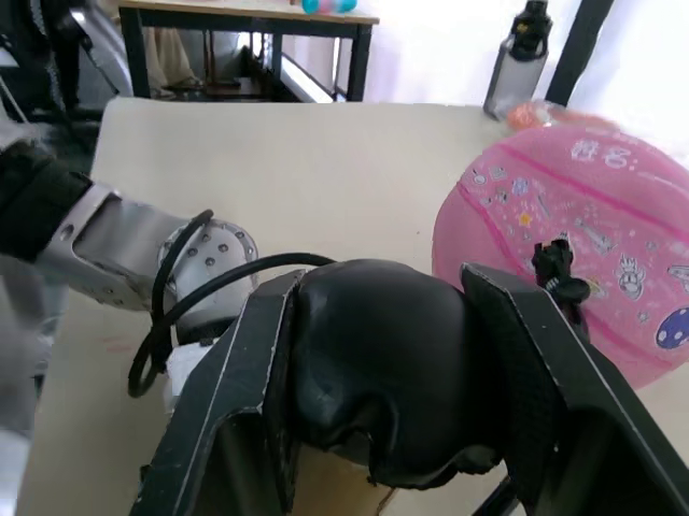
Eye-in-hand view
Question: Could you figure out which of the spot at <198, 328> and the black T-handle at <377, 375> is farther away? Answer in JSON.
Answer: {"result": "spot at <198, 328>"}

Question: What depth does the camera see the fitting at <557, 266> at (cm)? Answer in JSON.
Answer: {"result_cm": 19.9}

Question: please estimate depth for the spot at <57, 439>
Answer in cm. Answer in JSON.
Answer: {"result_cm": 23.1}

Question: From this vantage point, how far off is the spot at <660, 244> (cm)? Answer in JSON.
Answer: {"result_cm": 19.8}

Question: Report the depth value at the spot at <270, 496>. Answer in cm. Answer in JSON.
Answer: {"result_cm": 6.3}

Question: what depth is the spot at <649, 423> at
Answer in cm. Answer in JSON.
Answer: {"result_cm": 5.7}

